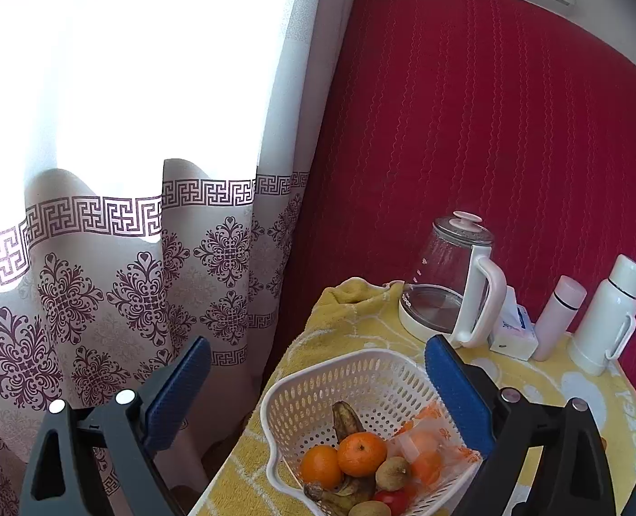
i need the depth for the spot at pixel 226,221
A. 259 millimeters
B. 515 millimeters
B.
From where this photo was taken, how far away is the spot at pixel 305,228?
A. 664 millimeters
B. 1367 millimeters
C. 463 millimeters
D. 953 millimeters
D.
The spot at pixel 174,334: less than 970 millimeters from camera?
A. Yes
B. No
A.
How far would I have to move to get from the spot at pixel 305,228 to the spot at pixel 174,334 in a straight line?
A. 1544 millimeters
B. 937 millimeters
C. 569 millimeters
C.
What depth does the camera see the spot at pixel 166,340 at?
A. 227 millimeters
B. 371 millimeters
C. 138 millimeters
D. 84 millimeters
B.
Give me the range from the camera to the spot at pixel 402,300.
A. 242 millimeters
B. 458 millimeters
B.
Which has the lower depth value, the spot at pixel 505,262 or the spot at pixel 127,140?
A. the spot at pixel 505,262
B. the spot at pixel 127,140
B.
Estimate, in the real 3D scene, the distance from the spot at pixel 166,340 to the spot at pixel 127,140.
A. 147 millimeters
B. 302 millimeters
B.
